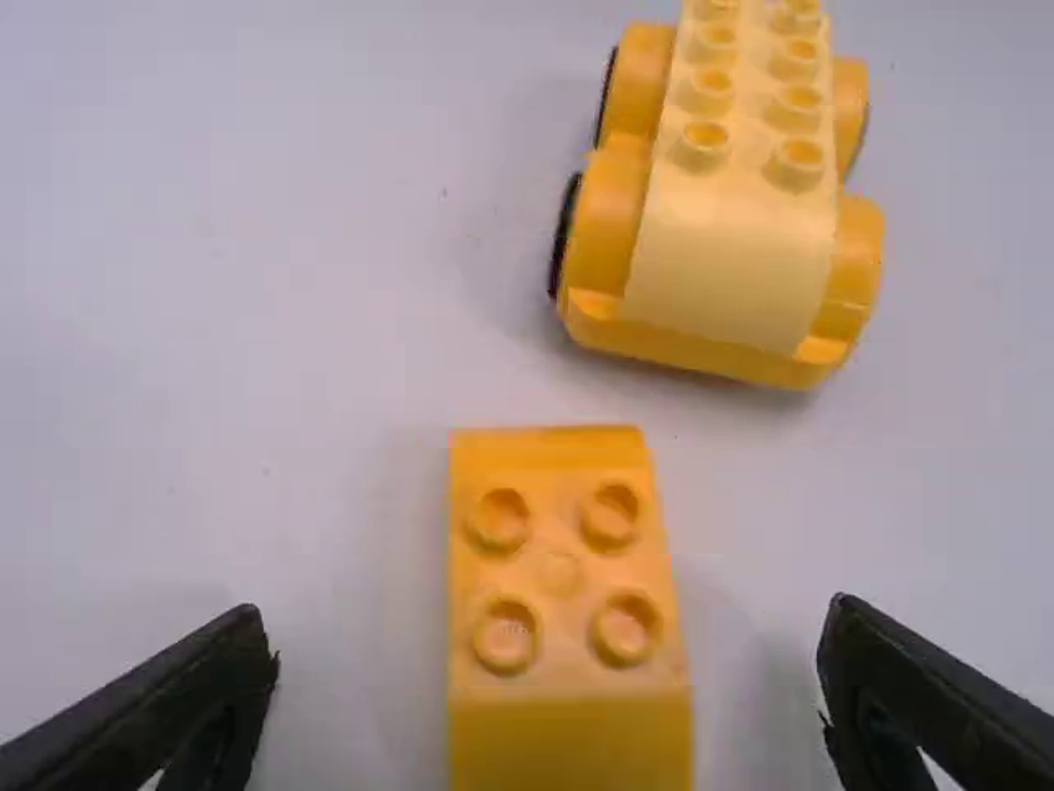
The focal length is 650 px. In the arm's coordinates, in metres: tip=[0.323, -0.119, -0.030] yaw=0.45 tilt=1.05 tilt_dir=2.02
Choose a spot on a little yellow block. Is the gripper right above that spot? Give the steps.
Little yellow block: at (568, 612)
Where the gripper would land: (544, 635)
Gap right in the image ≈ 0.004 m
Gap up in the image ≈ 0.000 m
Image right, in the arm's axes = (cos(yaw), sin(yaw)) = (cos(0.45), sin(0.45)) = (0.900, 0.435)
Image up, in the arm's axes = (-sin(yaw), cos(yaw)) = (-0.435, 0.900)
Move = gap right * image right + gap up * image up = 0.004 * (0.900, 0.435) + 0.000 * (-0.435, 0.900) = (0.004, 0.002) m
New position = tip + move = (0.323, -0.119) + (0.004, 0.002) = (0.327, -0.117) m
Length of the move = sqrt(0.004^2 + 0.002^2) = 0.004 m
Lined up (within 0.02 m)? 0.004 < 0.02, so yes
